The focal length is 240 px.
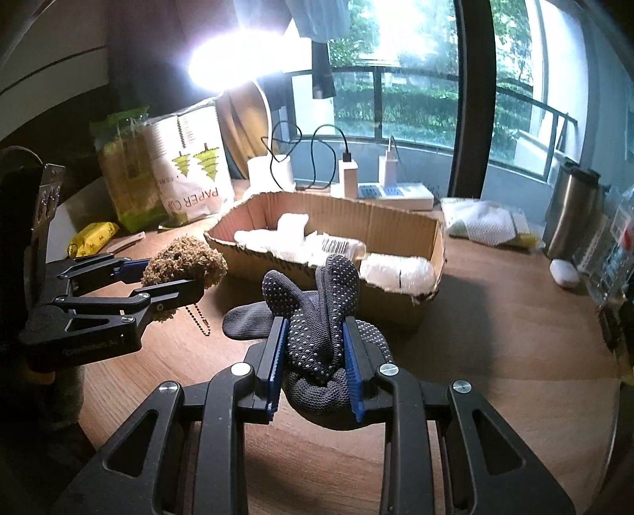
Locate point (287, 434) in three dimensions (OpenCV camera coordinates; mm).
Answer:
(-21, 141, 158)

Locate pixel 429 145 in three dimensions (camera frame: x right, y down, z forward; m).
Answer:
(0.272, -0.266, 0.481)

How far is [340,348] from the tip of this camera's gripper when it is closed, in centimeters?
3.0

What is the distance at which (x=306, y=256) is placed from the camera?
0.890 feet

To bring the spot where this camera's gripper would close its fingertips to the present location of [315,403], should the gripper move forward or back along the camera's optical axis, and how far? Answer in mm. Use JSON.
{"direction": "back", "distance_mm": 43}

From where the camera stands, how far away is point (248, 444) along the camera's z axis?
5.92 inches

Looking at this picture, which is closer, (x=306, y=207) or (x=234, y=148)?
(x=306, y=207)

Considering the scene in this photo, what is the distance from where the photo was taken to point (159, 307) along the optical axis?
129 millimetres

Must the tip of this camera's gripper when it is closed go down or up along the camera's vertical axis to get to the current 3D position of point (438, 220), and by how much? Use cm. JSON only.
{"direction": "up", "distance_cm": 8.1}

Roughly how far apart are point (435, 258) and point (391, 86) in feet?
1.410

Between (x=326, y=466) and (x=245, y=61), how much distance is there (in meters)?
0.478

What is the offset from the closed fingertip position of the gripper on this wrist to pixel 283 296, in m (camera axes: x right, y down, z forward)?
(-0.017, -0.016, 0.000)

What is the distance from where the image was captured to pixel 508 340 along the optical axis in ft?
0.624

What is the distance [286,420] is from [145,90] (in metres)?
0.681

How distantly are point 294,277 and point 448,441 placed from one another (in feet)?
0.645

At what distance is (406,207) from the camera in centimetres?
40.8

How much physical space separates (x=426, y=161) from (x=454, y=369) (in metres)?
0.488

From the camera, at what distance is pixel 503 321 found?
0.210 metres

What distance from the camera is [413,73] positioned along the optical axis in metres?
0.387

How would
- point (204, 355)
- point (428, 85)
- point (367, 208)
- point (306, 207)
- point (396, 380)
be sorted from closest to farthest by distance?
1. point (396, 380)
2. point (204, 355)
3. point (367, 208)
4. point (306, 207)
5. point (428, 85)

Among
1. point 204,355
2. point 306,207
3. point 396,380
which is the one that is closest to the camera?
point 396,380

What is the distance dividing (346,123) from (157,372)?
23.71 inches

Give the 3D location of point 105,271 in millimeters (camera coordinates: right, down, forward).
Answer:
(-167, 10, 144)

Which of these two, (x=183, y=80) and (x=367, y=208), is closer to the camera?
(x=367, y=208)

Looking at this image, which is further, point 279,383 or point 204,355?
point 204,355

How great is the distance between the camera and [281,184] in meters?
0.472

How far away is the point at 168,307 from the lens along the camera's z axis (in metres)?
0.135
